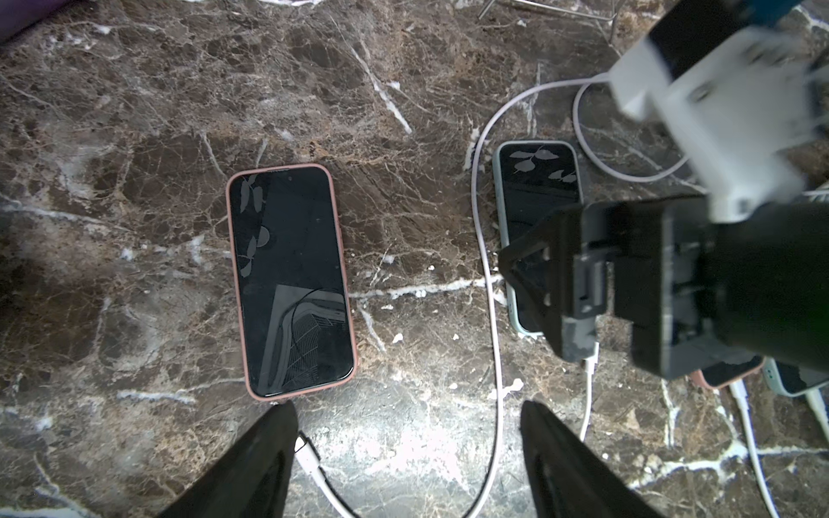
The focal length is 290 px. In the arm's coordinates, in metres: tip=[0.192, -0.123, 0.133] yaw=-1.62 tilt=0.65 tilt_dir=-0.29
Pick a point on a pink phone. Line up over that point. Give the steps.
Pink phone: at (723, 373)
Where the gripper would land: (377, 352)
Error right in the picture ≈ 0.292 m
Error up in the picture ≈ -0.023 m
Picture right, in the arm's axes = (cos(yaw), sin(yaw)) = (cos(-1.62), sin(-1.62)) = (-0.049, -0.999)
Picture up, in the arm's axes = (-sin(yaw), cos(yaw)) = (0.999, -0.049)
Move = error right * picture right + error up * picture up = 0.292 * (-0.049, -0.999) + (-0.023) * (0.999, -0.049) = (-0.037, -0.291) m
New position = tip + move = (0.192, -0.123) + (-0.037, -0.291) = (0.155, -0.414) m
Length of the move = sqrt((-0.037)^2 + (-0.291)^2) = 0.293 m
Lined up before the move (within 0.02 m)? 0.293 >= 0.02, so no
